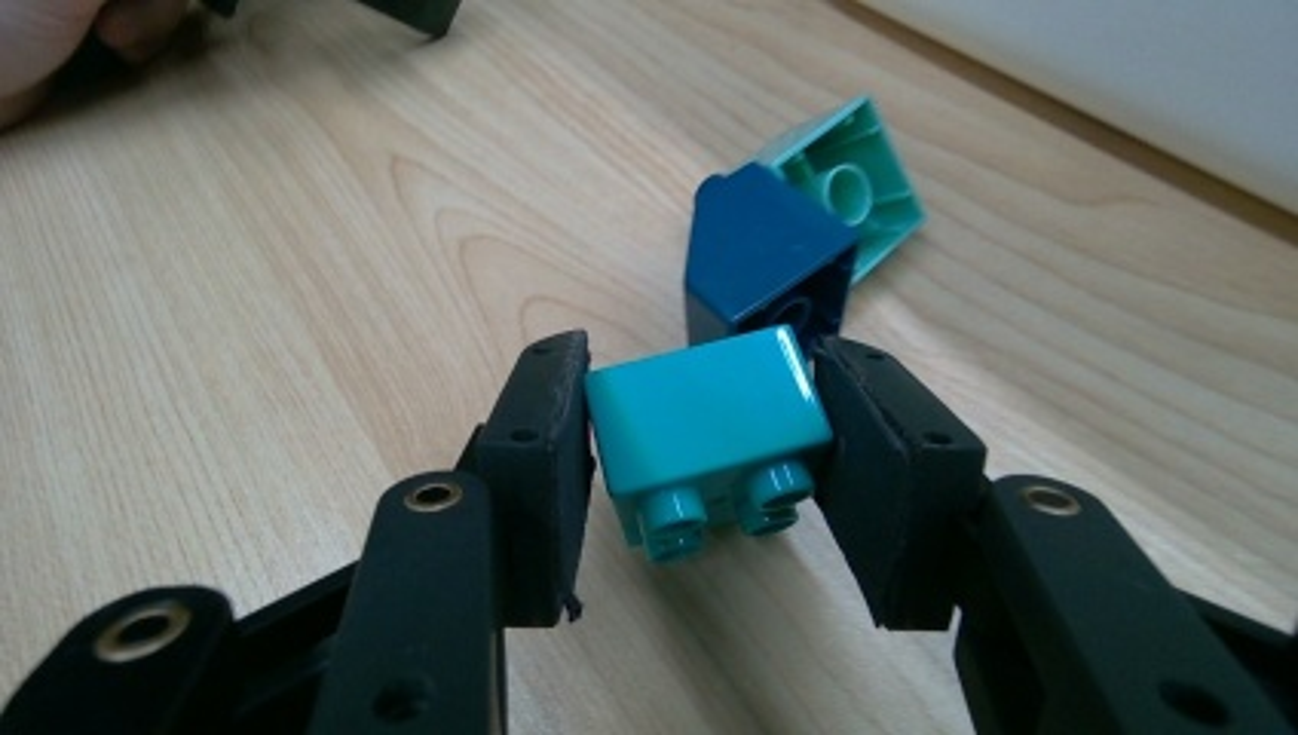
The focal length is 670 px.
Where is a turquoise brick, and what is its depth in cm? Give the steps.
Position in the image: (708, 421)
Edge pixels: (603, 472), (826, 417)
Size in pixels = sqrt((826 - 603)^2 + (472 - 417)^2) = 230 px
True size: about 2.9 cm
Distance from the camera = focal length * true size / size in pixels = 670 * 2.9 / 230 = 8.4 cm
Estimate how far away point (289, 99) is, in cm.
22.2
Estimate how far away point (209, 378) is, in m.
0.157
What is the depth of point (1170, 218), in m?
0.155
